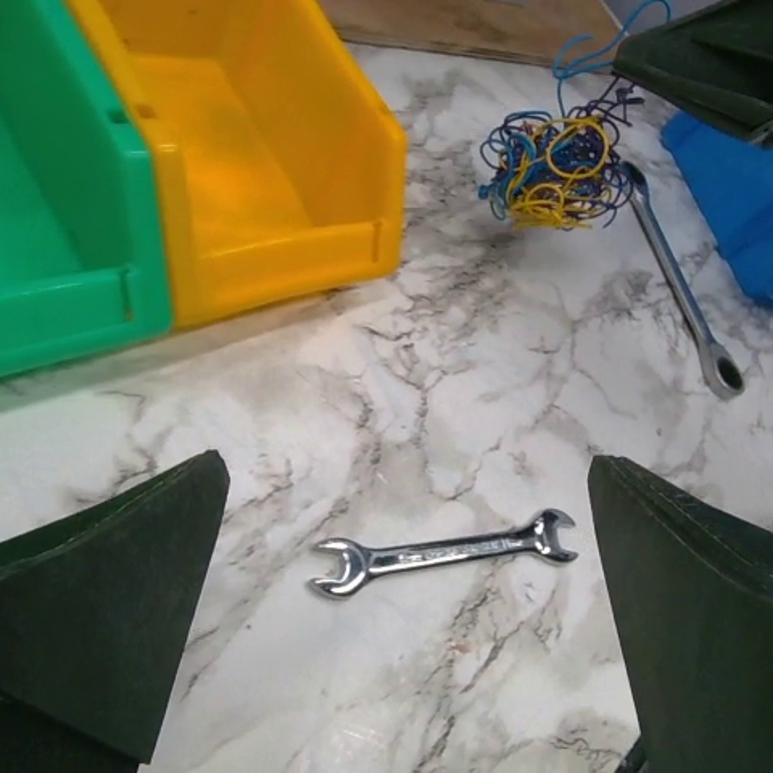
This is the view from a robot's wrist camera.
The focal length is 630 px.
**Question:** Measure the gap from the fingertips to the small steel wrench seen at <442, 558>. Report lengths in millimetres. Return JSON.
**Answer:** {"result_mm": 152}

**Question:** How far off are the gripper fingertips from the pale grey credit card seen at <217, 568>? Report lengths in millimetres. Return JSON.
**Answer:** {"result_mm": null}

